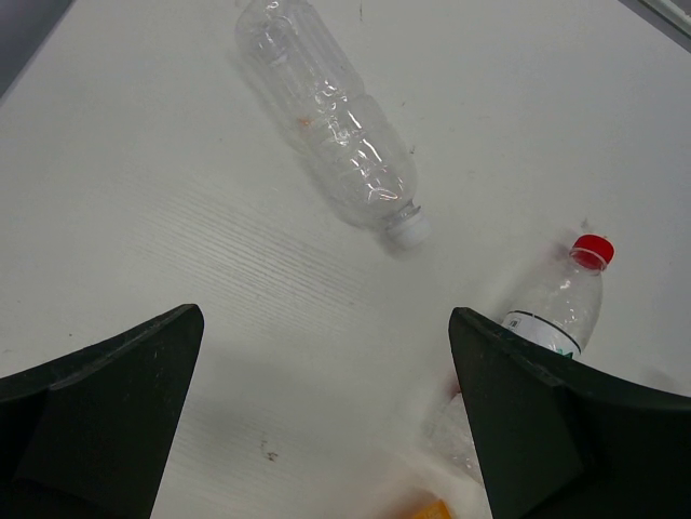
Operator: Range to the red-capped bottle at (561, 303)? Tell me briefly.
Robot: Estimated at 13.6in.
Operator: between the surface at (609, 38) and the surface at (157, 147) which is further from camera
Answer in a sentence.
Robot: The surface at (609, 38) lies farther out.
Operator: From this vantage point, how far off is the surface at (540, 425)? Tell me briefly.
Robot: 3.2in from the camera.
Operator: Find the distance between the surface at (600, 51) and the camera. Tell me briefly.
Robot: 17.3in, roughly.
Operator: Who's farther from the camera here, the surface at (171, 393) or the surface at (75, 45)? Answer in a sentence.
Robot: The more distant is the surface at (75, 45).
